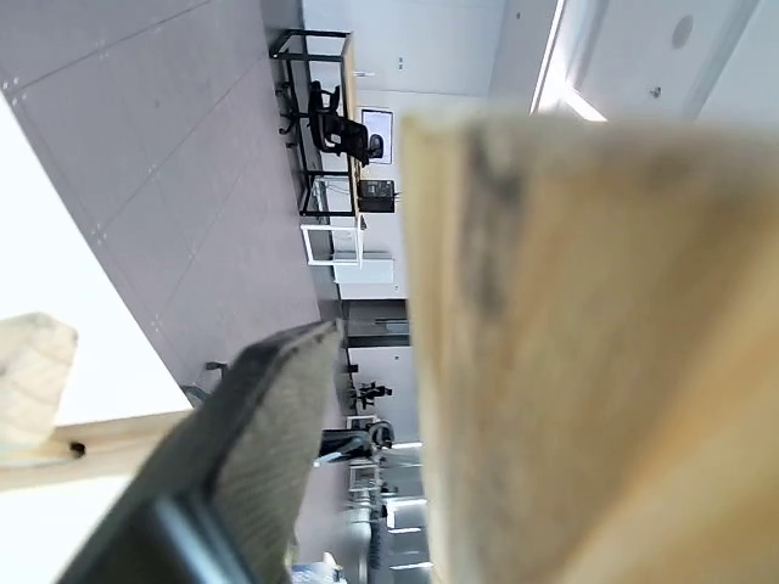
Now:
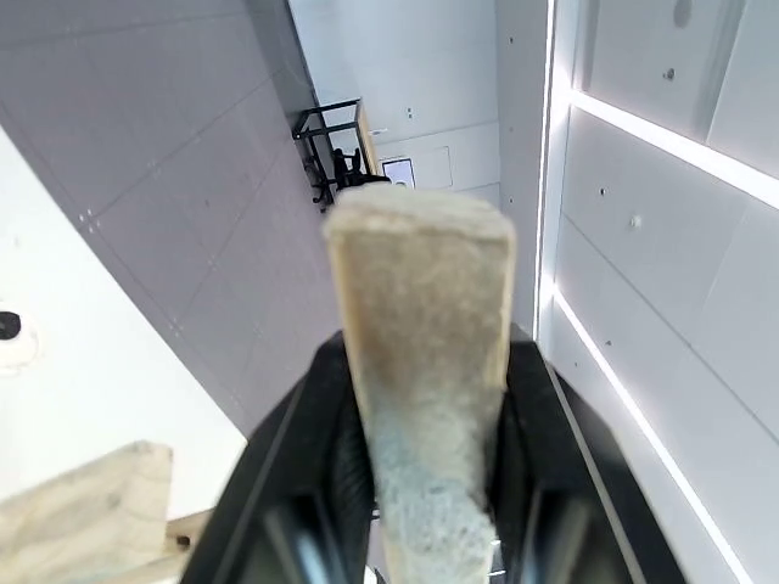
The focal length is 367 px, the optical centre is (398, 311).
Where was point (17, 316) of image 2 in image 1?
out of view
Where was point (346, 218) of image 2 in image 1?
moved
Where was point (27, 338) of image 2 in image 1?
out of view
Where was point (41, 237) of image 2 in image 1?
out of view
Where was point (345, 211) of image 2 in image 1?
moved
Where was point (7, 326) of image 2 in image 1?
out of view
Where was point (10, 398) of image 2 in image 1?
out of view
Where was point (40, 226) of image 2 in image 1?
out of view
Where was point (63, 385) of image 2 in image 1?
out of view
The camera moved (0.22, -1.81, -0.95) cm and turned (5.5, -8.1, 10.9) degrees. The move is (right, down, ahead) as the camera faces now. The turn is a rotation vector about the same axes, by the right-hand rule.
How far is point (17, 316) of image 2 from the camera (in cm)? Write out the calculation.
Same point in image 1: out of view, so can't triangulate
Estimated depth: about 33.0 cm
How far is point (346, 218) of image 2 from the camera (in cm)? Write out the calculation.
Same point in image 1: it moved, so can't triangulate
Estimated depth: about 5.7 cm
